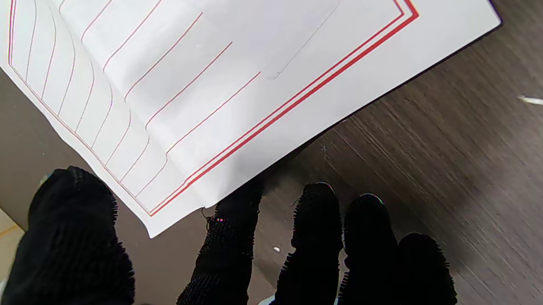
From this vantage point, how far off is the surface at column 260, row 280, in centimetres?
Answer:
approx. 20.9 cm
Depth reading at the paper sheet at column 237, row 42, in centimetres?
Answer:
approx. 12.2 cm
Quick one: depth of the surface at column 537, row 288, in centimetres?
Answer:
approx. 11.7 cm
What distance separates the surface at column 255, row 49 from the camera, in centimetres?
Answer:
approx. 12.0 cm
Find the depth of the surface at column 277, row 240. (Unit: centimetres)
Answer:
approx. 17.7 cm
Need the farther of the surface at column 444, row 199 and the surface at column 508, row 41 from the camera.
Answer:
the surface at column 444, row 199
I'd like the distance from the camera to the surface at column 450, row 243. (Unit: centimetres)
Answer:
approx. 12.5 cm
